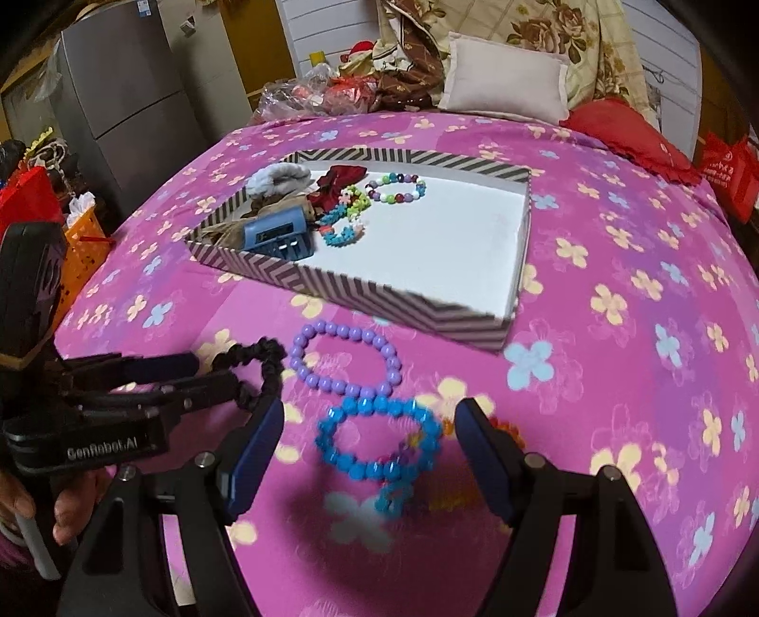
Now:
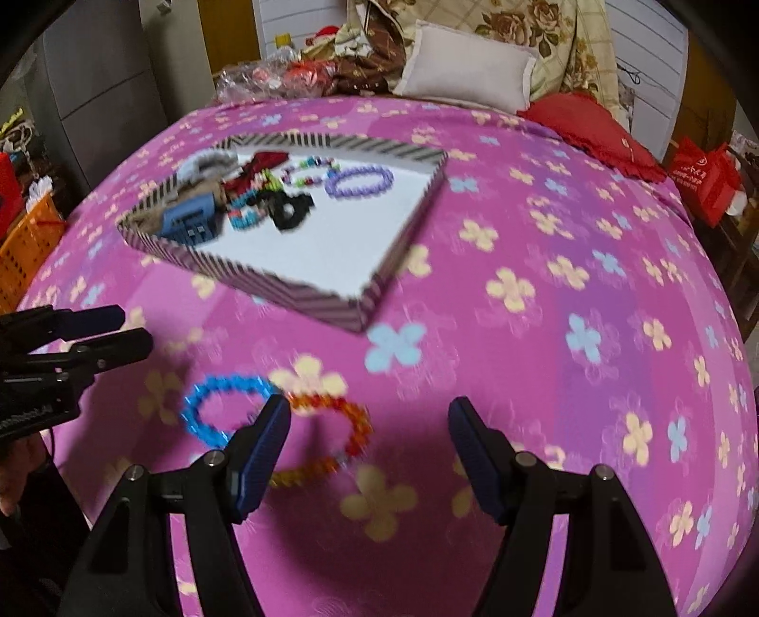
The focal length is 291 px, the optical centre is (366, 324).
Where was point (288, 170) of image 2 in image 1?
[372, 185]
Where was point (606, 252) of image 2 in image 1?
[670, 263]
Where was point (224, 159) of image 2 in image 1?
[297, 173]
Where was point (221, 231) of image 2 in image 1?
[315, 247]
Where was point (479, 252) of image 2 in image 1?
[577, 268]
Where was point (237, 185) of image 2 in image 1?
[323, 200]
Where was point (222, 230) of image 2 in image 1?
[315, 246]
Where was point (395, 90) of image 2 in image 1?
[439, 105]
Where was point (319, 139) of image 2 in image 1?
[399, 155]
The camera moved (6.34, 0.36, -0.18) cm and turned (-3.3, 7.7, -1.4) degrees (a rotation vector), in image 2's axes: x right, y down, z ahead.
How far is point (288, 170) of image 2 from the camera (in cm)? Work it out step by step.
Same point in image 1: (372, 185)
Lens distortion: too large to triangulate
Depth ≈ 30.7 cm
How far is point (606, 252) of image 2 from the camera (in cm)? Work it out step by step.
Same point in image 1: (670, 263)
Lens distortion: too large to triangulate
Depth ≈ 22.5 cm
